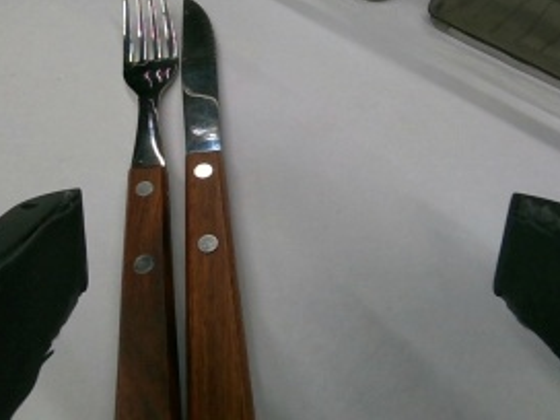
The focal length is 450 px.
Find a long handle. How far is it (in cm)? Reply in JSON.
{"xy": [149, 394], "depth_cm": 10.6}
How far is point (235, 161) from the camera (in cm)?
16.0
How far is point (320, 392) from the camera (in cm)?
11.3
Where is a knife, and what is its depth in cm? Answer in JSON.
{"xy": [219, 379], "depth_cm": 10.7}
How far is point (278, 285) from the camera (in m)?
0.13
